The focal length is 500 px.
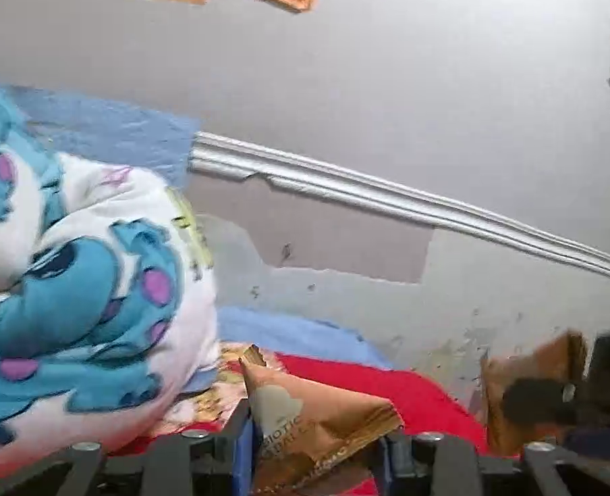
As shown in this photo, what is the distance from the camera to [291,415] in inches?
5.07

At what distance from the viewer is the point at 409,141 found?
4.503 ft

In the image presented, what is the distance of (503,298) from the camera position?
1.59m

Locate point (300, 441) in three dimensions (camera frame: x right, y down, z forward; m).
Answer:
(-0.001, 0.050, 0.124)

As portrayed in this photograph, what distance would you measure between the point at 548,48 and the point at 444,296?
0.96 metres

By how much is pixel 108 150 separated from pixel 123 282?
30.12 inches

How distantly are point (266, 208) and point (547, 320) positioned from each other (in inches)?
45.35

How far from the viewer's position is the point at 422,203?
141.5 centimetres

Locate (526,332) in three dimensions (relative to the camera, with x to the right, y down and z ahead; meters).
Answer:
(0.797, 0.293, 1.667)

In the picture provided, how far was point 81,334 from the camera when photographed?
38.3 centimetres

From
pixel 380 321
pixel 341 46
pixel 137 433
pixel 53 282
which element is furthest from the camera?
pixel 380 321

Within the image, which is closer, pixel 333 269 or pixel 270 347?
pixel 270 347

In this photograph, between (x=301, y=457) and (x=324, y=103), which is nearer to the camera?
(x=301, y=457)

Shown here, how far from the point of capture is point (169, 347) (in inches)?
16.89

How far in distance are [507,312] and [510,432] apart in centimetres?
157.3

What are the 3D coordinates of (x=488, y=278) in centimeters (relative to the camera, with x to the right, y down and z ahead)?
(59.5, 9.0, 155.3)

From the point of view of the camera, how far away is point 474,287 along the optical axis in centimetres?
153.6

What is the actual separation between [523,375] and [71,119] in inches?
43.44

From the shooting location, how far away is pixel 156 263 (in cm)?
44.8

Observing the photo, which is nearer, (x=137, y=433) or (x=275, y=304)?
(x=137, y=433)

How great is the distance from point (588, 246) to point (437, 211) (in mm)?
778

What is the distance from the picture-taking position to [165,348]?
16.82 inches

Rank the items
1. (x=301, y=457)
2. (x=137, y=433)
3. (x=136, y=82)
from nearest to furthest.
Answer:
(x=301, y=457)
(x=137, y=433)
(x=136, y=82)
